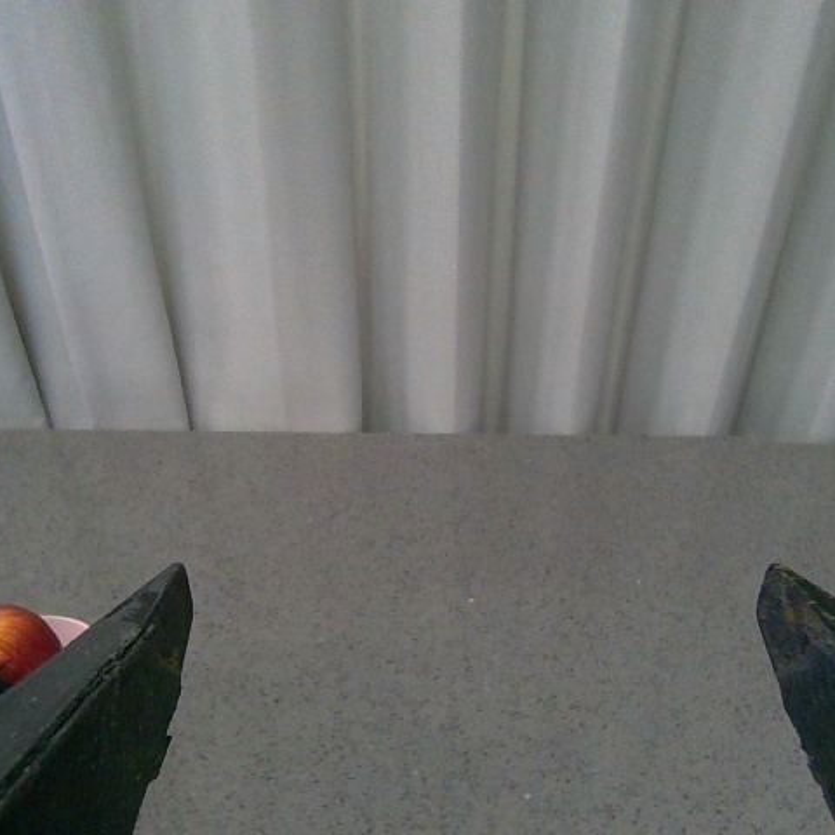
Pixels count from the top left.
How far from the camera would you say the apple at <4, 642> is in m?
Maybe 0.345 m.
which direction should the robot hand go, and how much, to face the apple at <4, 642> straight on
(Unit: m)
It needs 0.209 m to the left and 0.197 m down.
